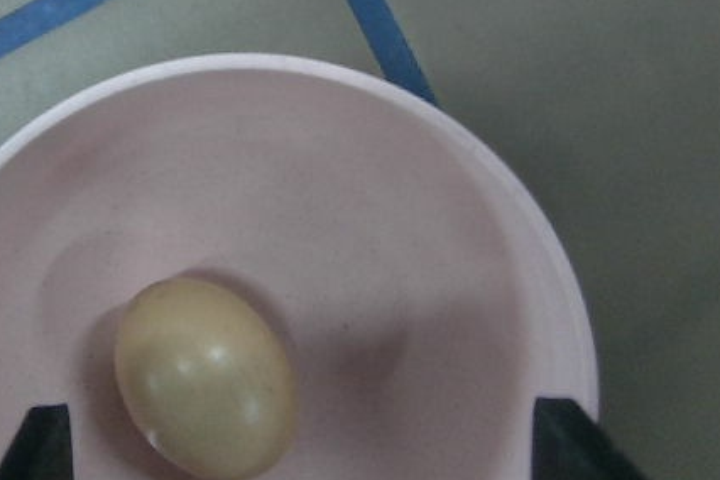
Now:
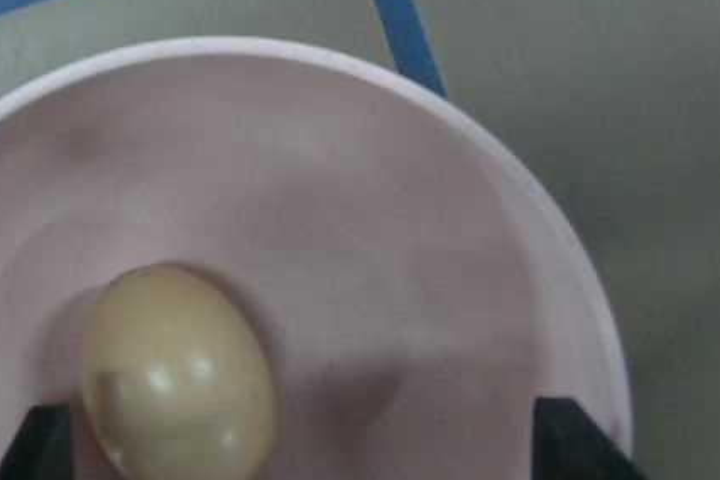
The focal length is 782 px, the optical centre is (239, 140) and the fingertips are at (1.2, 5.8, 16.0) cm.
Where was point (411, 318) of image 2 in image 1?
[409, 273]
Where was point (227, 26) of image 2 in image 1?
[208, 34]
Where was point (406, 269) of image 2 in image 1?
[399, 232]
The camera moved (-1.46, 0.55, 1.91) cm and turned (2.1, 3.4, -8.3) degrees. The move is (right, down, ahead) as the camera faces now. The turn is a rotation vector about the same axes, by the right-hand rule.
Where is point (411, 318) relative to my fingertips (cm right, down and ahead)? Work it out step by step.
Match in image 1: (409, 273)
Lens distortion: small
Corrected for the turn = (409, 273) rotated by (-2.1, -3.4, 8.3) degrees = (339, 321)
Shift in x = 339 - 411 = -72 px
Pixels from centre = 339 - 239 = 100 px
Depth = (focal length * move right - pixels from centre * move ahead) / shift = (782 * (-1.46) - 100 * 1.91) / (-72) = (-1141.72 - 191) / (-72) = -1332.72 / (-72) = 18.5 cm
Right of the camera = (x - centre x) * depth / focal length = (411 - 239) * 18.5 / 782 = 4.1 cm
Down from the camera = (y - centre y) * depth / focal length = (318 - 140) * 18.5 / 782 = 4.2 cm
Offset = (right, down, depth) - fingertips = (4.1, 4.2, 18.5) - (1.2, 5.8, 16.0) = (2.9, -1.6, 2.5) cm
Is that point where the fingertips would close? no
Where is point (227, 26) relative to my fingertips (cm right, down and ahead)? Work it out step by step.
Match in image 1: (208, 34)
Lens distortion: small
Corrected for the turn = (208, 34) rotated by (-2.1, -3.4, 8.3) degrees = (175, 56)
Shift in x = 175 - 227 = -52 px
Pixels from centre = 175 - 239 = -64 px
Depth = (focal length * move right - pixels from centre * move ahead) / shift = (782 * (-1.46) - (-64) * 1.91) / (-52) = (-1141.72 - (-122.24)) / (-52) = -1019.48 / (-52) = 19.6 cm
Right of the camera = (x - centre x) * depth / focal length = (227 - 239) * 19.6 / 782 = -0.3 cm
Down from the camera = (y - centre y) * depth / focal length = (26 - 140) * 19.6 / 782 = -2.9 cm
Offset = (right, down, depth) - fingertips = (-0.3, -2.9, 19.6) - (1.2, 5.8, 16.0) = (-1.5, -8.7, 3.6) cm
Is that point where the fingertips would close? no
